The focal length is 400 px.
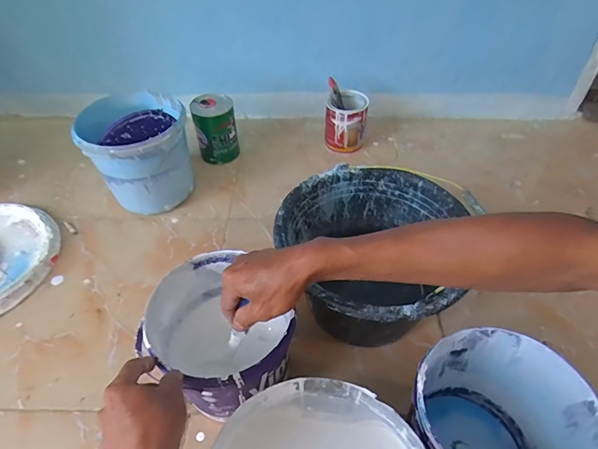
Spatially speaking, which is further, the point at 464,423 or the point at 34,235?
the point at 34,235

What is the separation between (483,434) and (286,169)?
656 millimetres

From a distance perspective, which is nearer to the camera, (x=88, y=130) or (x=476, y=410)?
(x=476, y=410)

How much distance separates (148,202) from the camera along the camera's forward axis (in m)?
0.820

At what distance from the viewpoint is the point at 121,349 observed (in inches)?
25.53

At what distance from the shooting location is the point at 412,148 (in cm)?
99.2

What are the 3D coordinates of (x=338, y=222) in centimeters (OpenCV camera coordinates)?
(7.3, -0.4, 73.7)

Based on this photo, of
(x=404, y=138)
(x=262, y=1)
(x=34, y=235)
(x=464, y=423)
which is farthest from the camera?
(x=404, y=138)

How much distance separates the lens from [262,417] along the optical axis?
0.485m

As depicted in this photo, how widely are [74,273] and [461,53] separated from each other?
0.952 meters

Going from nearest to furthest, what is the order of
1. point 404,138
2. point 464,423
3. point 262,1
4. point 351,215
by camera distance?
point 464,423 → point 351,215 → point 262,1 → point 404,138

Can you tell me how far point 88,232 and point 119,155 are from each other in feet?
0.741

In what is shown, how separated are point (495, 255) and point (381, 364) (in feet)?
1.198

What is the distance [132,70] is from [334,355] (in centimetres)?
92.2

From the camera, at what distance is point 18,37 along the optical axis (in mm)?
982

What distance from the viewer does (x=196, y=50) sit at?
41.87 inches

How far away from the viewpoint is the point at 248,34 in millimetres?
1002

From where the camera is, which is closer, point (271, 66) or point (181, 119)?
point (181, 119)

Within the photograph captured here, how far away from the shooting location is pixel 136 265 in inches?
30.69

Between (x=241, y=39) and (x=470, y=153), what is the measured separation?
25.49 inches

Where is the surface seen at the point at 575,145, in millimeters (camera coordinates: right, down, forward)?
(738, -210, 1055)

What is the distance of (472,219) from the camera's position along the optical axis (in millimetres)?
358

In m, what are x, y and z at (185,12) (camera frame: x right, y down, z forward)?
(-0.281, -0.524, 0.981)
